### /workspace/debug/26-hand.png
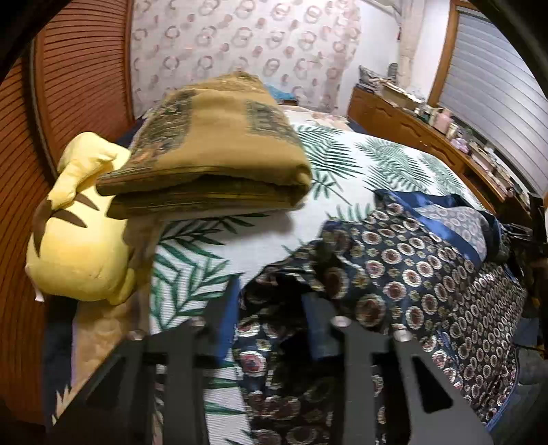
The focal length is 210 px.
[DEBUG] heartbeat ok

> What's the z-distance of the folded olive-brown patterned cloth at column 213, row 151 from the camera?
5.1 in.
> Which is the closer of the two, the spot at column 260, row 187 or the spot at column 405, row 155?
The spot at column 260, row 187.
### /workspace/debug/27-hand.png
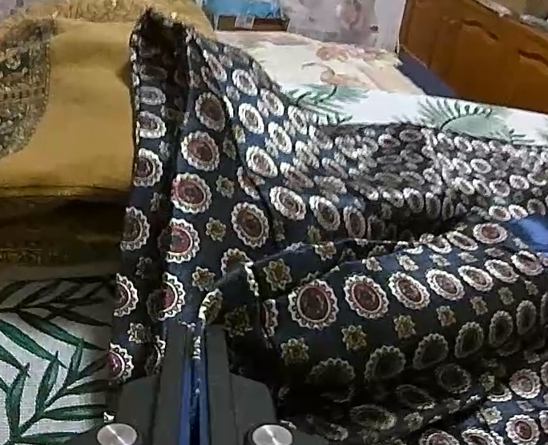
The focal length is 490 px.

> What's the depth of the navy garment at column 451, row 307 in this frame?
5.9 in.
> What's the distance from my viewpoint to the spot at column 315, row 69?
52.1 in.
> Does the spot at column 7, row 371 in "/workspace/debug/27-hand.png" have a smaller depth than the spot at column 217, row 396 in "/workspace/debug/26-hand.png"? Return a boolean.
False
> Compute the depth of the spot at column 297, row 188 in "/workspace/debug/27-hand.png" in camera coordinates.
7.4 in.
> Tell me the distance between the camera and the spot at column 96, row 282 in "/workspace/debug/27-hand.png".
7.7 in.
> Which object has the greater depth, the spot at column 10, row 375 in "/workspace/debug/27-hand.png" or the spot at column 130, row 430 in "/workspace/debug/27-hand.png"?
The spot at column 10, row 375 in "/workspace/debug/27-hand.png".
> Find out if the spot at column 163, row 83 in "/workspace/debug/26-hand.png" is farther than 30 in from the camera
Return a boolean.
True
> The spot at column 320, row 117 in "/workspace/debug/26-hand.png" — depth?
51.0 in.
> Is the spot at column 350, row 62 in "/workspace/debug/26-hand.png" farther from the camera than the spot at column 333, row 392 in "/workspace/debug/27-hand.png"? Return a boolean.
True
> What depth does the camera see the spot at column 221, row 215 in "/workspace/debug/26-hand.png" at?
6.4 in.
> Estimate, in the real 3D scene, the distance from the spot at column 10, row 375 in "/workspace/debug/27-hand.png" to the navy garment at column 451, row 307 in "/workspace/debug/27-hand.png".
5.9 in.
